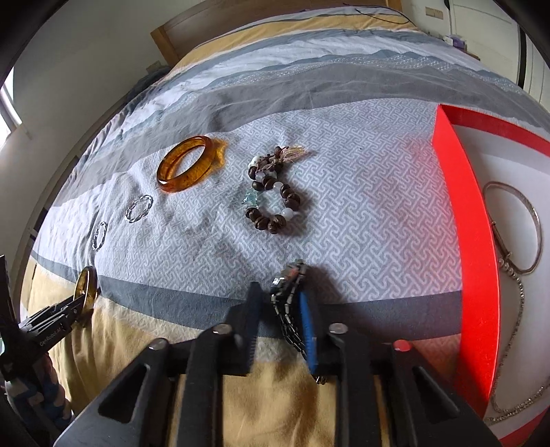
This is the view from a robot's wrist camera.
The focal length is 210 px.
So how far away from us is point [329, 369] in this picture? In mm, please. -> Around 63 mm
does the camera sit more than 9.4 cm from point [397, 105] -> Yes
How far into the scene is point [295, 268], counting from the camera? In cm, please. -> Around 10.8 cm
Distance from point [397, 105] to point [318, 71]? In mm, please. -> Around 165 mm
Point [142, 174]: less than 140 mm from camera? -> No
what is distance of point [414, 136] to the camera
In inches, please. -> Around 5.2 in
